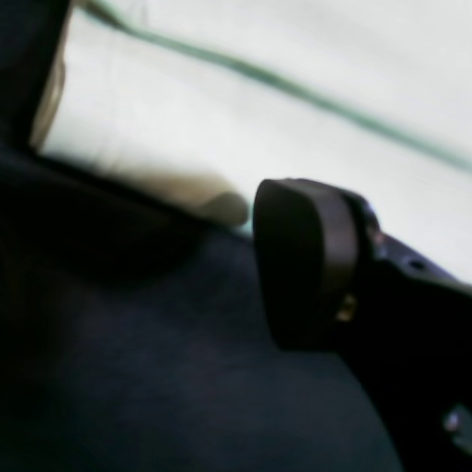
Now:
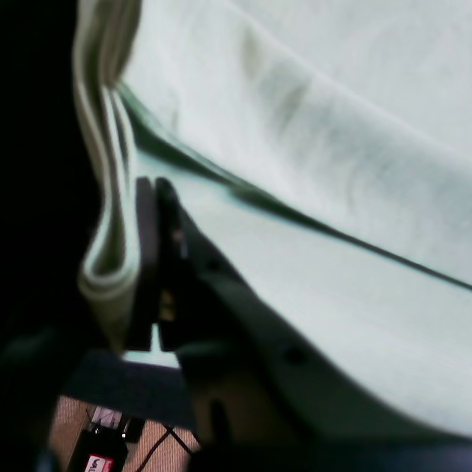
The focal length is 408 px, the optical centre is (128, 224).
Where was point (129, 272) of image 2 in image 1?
moved
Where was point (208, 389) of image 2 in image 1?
on the gripper
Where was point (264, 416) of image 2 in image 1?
on the gripper
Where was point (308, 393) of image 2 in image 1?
on the gripper
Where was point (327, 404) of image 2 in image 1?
on the gripper
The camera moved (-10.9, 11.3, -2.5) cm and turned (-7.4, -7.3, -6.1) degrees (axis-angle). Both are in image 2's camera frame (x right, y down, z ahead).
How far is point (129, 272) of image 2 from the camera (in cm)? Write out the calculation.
In image 1: it moved, so can't triangulate
Depth by eye ≈ 9.1 cm
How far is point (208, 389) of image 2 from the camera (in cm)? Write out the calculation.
In image 1: it moves with the camera, so can't triangulate
Depth by eye ≈ 8.1 cm
